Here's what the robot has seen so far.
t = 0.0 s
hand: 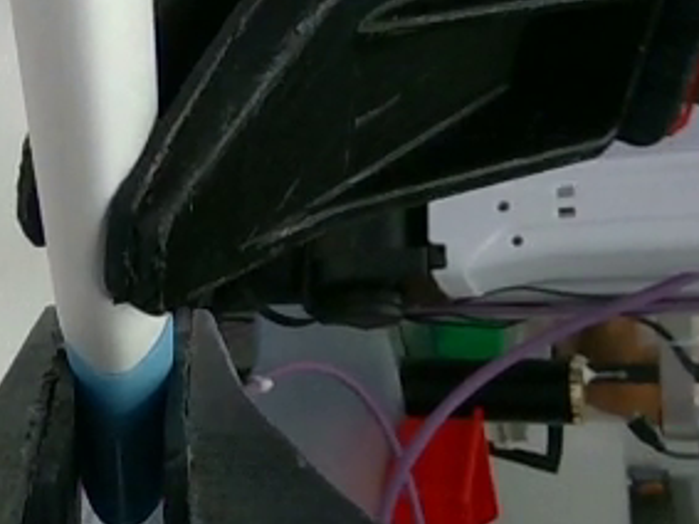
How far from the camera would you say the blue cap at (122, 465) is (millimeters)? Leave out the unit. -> 116
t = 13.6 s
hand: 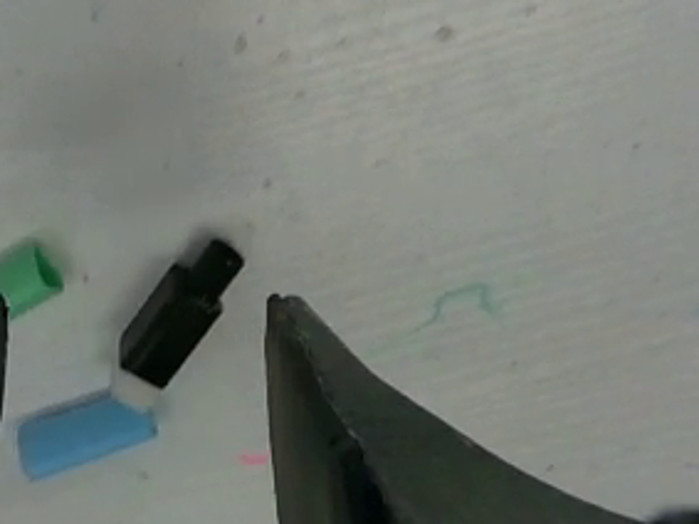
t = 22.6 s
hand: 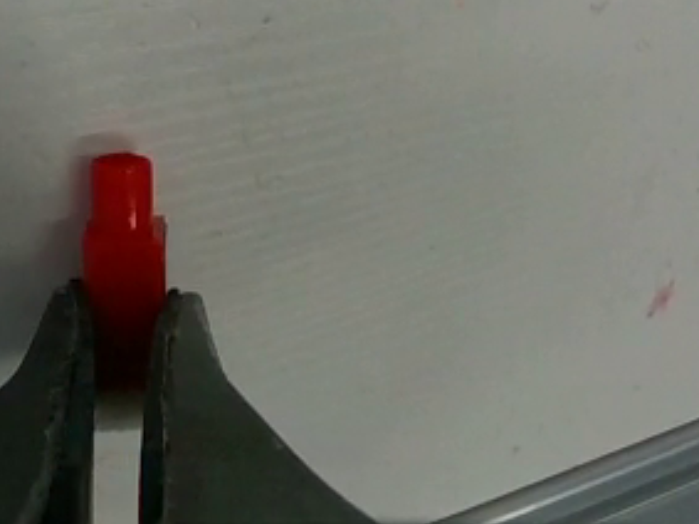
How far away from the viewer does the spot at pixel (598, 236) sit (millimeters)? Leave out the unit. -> 207
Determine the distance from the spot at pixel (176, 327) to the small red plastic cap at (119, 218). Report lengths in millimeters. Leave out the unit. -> 19
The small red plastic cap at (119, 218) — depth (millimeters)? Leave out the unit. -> 139
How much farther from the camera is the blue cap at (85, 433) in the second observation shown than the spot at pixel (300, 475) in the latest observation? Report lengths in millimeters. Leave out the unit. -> 126
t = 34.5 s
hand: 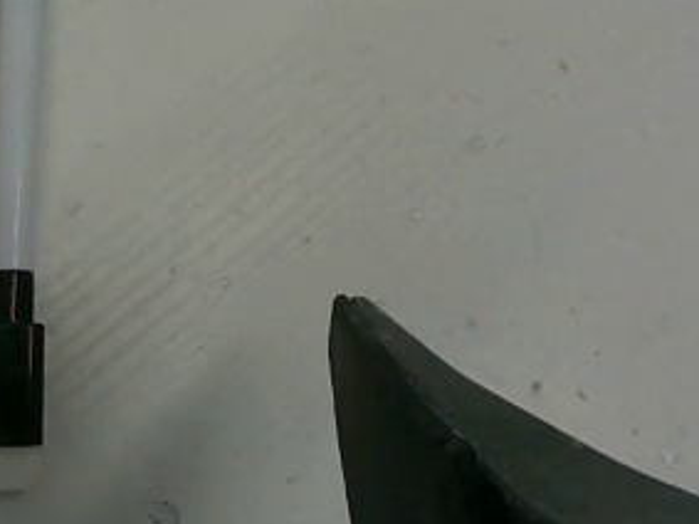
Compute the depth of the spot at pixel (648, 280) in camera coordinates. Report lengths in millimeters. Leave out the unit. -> 241
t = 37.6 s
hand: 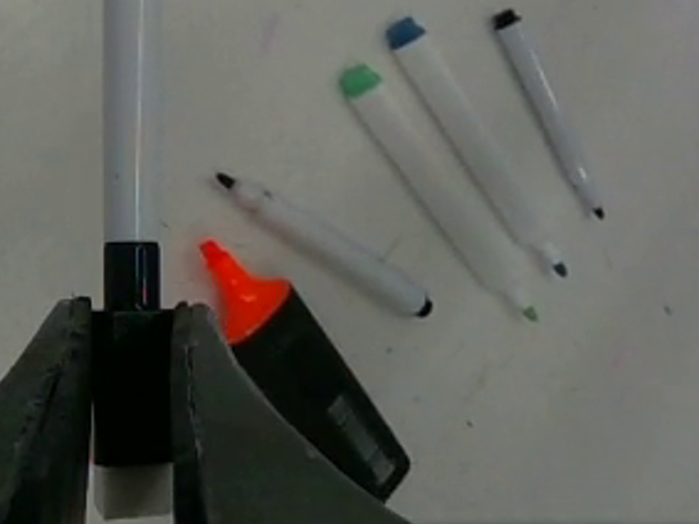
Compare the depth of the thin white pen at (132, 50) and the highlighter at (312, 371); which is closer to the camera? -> thin white pen
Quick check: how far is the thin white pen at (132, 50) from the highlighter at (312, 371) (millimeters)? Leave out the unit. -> 159
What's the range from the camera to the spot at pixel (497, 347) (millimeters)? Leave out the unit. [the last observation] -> 355
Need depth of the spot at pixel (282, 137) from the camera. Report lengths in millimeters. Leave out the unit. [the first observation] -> 102
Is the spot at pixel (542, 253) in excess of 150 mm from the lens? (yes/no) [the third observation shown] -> Yes.
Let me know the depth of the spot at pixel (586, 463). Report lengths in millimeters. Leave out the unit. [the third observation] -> 256
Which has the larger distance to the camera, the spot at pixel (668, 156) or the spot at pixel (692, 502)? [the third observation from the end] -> spot at pixel (692, 502)
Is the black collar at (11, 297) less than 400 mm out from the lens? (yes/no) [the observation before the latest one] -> Yes.
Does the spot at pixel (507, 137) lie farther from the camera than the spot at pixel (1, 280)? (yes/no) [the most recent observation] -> Yes.
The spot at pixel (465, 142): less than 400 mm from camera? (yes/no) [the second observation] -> Yes.
